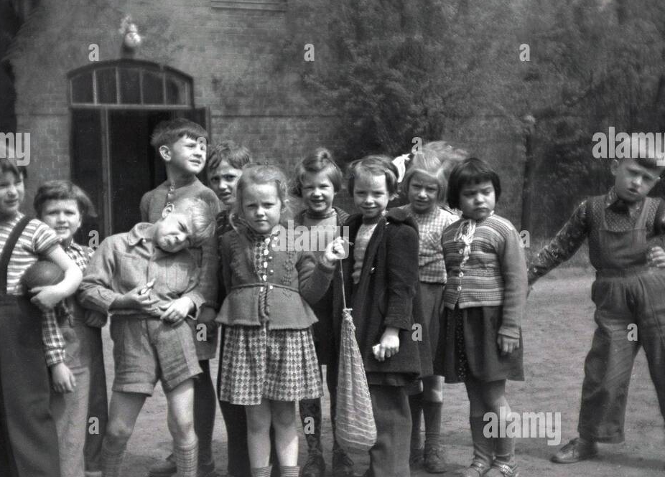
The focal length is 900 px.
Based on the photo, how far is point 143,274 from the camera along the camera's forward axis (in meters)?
3.53

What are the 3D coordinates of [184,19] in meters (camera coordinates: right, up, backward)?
(-0.75, 1.11, -4.58)

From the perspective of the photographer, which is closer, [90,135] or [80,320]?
[80,320]

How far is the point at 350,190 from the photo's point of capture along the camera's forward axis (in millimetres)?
3795

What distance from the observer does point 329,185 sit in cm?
366

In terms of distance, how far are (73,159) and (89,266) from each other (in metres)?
0.90

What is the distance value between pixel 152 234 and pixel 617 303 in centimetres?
208

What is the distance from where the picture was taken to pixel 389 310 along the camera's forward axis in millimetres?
3578

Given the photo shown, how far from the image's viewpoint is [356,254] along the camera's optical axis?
3768 millimetres

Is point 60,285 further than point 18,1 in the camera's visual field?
No

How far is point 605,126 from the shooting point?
17.2ft

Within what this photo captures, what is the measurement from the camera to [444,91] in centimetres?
488

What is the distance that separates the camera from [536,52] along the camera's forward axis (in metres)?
5.16

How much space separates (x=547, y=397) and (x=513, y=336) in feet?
4.90

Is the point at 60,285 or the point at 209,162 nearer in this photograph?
the point at 60,285

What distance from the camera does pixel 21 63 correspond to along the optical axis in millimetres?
4328

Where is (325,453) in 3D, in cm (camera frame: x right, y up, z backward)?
(-3, -105, -434)

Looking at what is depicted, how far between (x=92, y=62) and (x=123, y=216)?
2.77 ft

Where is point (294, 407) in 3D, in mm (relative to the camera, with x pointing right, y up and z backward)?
(-154, -679, -3591)

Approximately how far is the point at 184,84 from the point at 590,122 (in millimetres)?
2395

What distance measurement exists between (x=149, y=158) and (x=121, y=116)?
0.86ft
